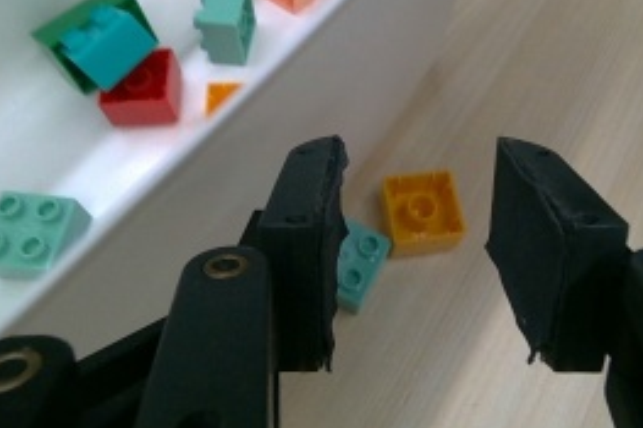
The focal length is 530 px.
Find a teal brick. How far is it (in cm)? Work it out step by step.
Pixel: (360, 260)
Edges: (352, 312), (369, 228)
Span in pixels = sqrt((369 - 352)^2 + (312 - 228)^2) = 86 px
Physical span ≈ 3.5 cm
Distance from the camera = focal length * physical span / span in pixels = 530 * 3.5 / 86 = 21.6 cm
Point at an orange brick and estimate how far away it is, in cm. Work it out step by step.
Pixel: (424, 209)
Edges: (415, 172), (427, 252)
Span in pixels = sqrt((427 - 415)^2 + (252 - 172)^2) = 81 px
Physical span ≈ 3.6 cm
Distance from the camera = focal length * physical span / span in pixels = 530 * 3.6 / 81 = 23.6 cm
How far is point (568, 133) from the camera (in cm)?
28.5
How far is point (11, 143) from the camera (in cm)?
25.2
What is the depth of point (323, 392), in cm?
21.4
